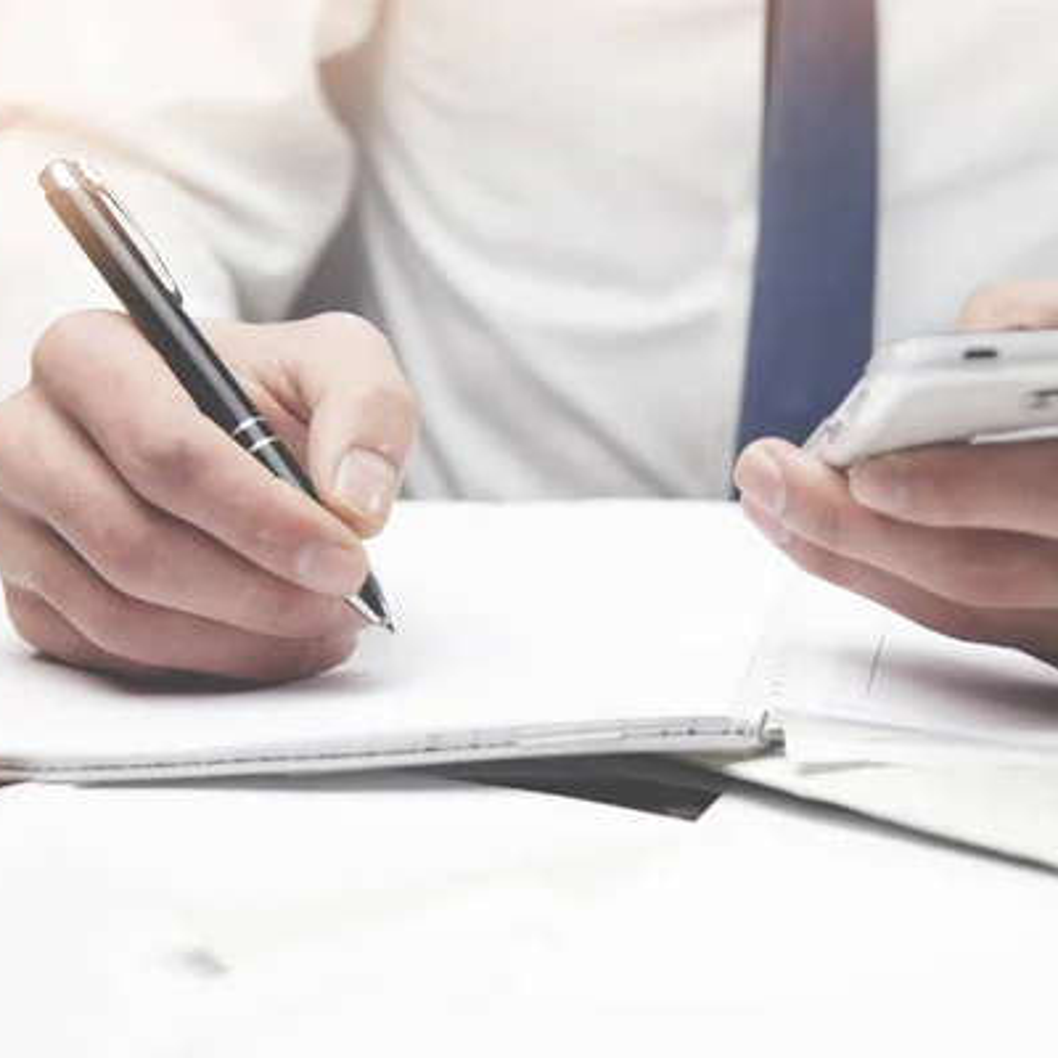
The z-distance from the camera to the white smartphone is 455 millimetres.
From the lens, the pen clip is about 577 millimetres away.
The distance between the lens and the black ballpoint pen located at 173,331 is 577 millimetres.
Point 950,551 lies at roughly 520 millimetres from the camera.
